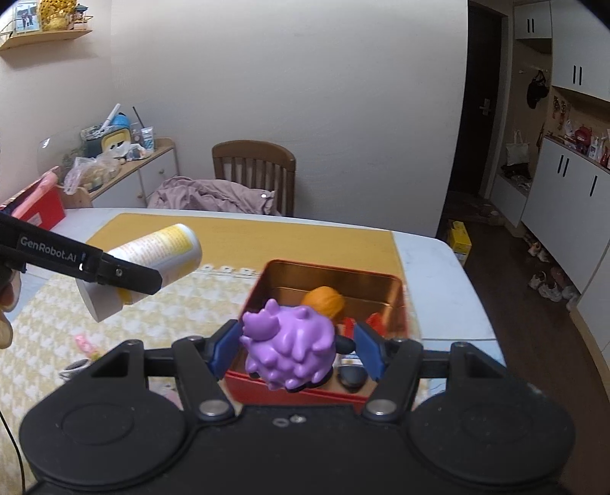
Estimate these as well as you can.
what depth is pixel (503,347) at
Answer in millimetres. 1135mm
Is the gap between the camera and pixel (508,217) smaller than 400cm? yes
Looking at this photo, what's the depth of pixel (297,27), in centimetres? 85.0cm
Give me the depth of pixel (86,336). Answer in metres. 0.329m
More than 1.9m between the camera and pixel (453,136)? no
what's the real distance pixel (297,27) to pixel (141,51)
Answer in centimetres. 73.5cm
